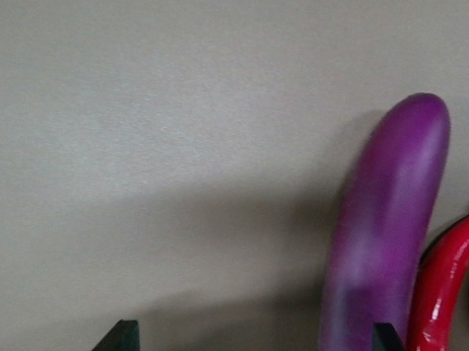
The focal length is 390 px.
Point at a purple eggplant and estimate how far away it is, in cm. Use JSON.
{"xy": [390, 197], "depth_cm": 15.9}
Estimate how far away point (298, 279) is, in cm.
19.6
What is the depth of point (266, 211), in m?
0.194
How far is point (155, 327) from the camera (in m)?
0.189
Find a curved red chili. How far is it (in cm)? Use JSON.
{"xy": [444, 268], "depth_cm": 18.7}
